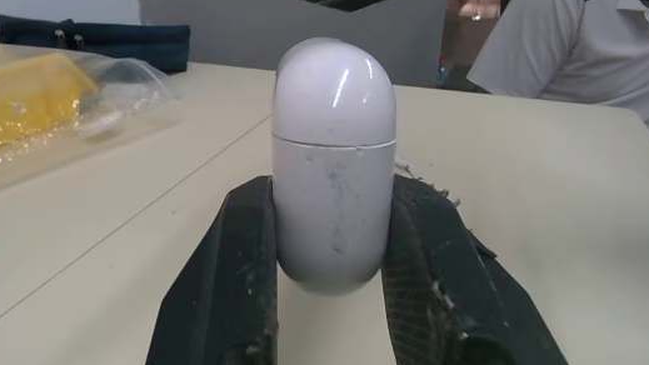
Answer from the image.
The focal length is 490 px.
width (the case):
20 mm
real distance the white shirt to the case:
942 mm
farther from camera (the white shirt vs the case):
the white shirt
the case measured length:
44 mm
